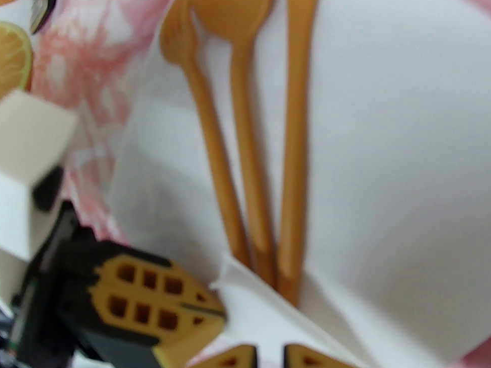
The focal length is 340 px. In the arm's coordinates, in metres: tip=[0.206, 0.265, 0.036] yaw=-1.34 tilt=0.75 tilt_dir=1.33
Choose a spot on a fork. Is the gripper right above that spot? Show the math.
Fork: pixel (206, 104)
Going straight down, the gripper lands at: (340, 313)
Gap right in the image: about -0.060 m
Gap up in the image: about 0.079 m
Image right, in the arm's axes = (cos(yaw), sin(yaw)) = (cos(-1.34), sin(-1.34)) = (0.229, -0.973)
Image up, in the arm's axes = (-sin(yaw), cos(yaw)) = (0.973, 0.229)
Move = gap right * image right + gap up * image up = -0.060 * (0.229, -0.973) + 0.079 * (0.973, 0.229) = (0.063, 0.076) m
New position = tip + move = (0.206, 0.265) + (0.063, 0.076) = (0.269, 0.341) m
Distance to move = sqrt(0.063^2 + 0.076^2) = 0.099 m
Lined up (within 0.02 m)? 0.099 >= 0.02, so no
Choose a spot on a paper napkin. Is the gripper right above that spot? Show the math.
Paper napkin: pixel (422, 178)
Going straight down, the gripper lands at: (340, 313)
Gap right in the image: about 0.027 m
Gap up in the image: about 0.052 m
Image right, in the arm's axes = (cos(yaw), sin(yaw)) = (cos(-1.34), sin(-1.34)) = (0.229, -0.973)
Image up, in the arm's axes = (-sin(yaw), cos(yaw)) = (0.973, 0.229)
Move = gap right * image right + gap up * image up = 0.027 * (0.229, -0.973) + 0.052 * (0.973, 0.229) = (0.057, -0.014) m
New position = tip + move = (0.206, 0.265) + (0.057, -0.014) = (0.263, 0.251) m
Distance to move = sqrt(0.057^2 + (-0.014)^2) = 0.059 m
Lined up (within 0.02 m)? 0.059 >= 0.02, so no
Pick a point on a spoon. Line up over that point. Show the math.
Spoon: pixel (235, 8)
Going straight down, the gripper lands at: (340, 313)
Gap right in the image: about -0.031 m
Gap up in the image: about 0.111 m
Image right, in the arm's axes = (cos(yaw), sin(yaw)) = (cos(-1.34), sin(-1.34)) = (0.229, -0.973)
Image up, in the arm's axes = (-sin(yaw), cos(yaw)) = (0.973, 0.229)
Move = gap right * image right + gap up * image up = -0.031 * (0.229, -0.973) + 0.111 * (0.973, 0.229) = (0.101, 0.056) m
New position = tip + move = (0.206, 0.265) + (0.101, 0.056) = (0.307, 0.321) m
Distance to move = sqrt(0.101^2 + 0.056^2) = 0.115 m
Lined up before the move (within 0.02 m)? 0.115 >= 0.02, so no
